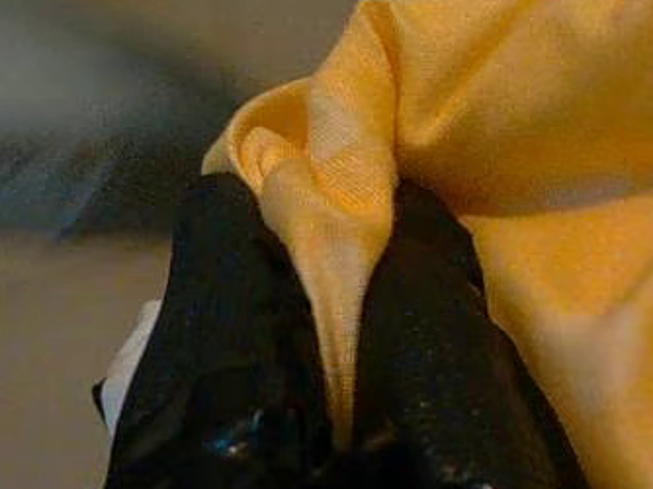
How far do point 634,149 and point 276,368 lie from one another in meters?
0.044

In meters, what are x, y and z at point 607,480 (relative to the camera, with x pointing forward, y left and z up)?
(0.067, -0.022, -0.018)

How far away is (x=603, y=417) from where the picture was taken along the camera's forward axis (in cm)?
6.9

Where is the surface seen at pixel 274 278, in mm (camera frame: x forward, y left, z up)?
(68, 4, -3)

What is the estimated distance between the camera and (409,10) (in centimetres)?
8.4

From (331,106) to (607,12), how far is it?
27 mm

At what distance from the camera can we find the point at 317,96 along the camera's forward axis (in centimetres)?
8.0

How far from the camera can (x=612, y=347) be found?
0.073 m

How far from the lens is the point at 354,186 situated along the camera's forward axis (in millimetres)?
73

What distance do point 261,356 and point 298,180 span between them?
0.058 ft

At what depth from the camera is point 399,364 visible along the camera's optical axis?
0.063m

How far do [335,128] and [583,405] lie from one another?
33mm

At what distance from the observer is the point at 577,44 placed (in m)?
0.074

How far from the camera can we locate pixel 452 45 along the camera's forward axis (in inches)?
3.20

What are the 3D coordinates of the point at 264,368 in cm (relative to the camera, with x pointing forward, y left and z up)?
(6.1, 0.5, -0.9)

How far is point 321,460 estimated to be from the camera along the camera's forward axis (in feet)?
0.207

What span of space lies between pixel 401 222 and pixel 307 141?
1.4 centimetres
